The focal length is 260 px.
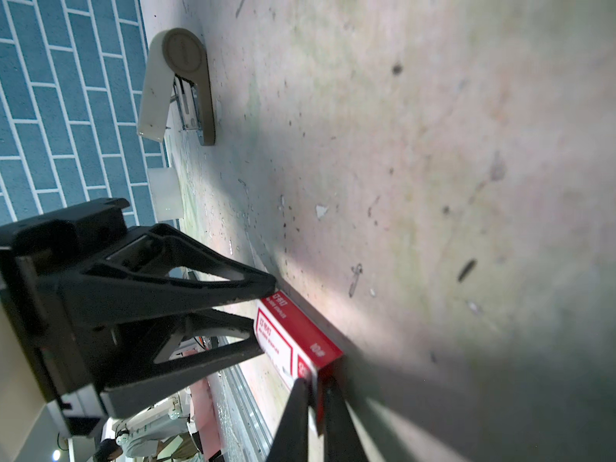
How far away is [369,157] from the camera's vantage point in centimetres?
6.7

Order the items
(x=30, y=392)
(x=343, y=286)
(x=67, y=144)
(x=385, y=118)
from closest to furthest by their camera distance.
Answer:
(x=385, y=118)
(x=343, y=286)
(x=30, y=392)
(x=67, y=144)

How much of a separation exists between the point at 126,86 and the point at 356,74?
28.46 inches

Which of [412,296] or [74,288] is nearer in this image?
[412,296]

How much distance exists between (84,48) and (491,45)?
77.1 centimetres

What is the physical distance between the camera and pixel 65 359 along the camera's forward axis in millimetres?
107

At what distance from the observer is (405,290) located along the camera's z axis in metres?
0.063

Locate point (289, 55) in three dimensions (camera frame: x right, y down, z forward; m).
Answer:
(-0.006, -0.056, 0.092)

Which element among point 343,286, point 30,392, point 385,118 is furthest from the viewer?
point 30,392

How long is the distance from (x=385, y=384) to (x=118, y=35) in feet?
2.564

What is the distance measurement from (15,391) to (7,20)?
0.709 meters

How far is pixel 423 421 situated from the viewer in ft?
0.210

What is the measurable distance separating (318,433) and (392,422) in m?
0.027

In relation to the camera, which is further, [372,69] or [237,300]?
[237,300]

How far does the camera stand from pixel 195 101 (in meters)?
0.189

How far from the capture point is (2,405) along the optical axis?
9.4 cm

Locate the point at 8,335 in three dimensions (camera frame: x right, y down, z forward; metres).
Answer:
(-0.116, 0.038, 0.100)

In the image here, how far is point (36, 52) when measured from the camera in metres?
0.517

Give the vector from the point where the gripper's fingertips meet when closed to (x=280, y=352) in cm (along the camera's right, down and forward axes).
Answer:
(-1.2, -0.6, 1.6)

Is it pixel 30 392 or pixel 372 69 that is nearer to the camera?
pixel 372 69

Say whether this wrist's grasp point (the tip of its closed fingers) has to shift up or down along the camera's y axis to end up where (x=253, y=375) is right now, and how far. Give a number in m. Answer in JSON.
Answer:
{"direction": "down", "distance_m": 0.061}

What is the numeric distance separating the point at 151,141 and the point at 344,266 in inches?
28.02

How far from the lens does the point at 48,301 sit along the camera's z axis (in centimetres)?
10.0

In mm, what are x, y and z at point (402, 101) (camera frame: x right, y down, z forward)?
(20, -26, 57)

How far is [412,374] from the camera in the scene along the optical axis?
65 mm

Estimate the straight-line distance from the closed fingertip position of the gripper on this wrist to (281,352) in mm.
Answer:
19

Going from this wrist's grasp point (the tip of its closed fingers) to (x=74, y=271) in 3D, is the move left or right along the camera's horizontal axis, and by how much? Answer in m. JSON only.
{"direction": "left", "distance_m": 0.092}
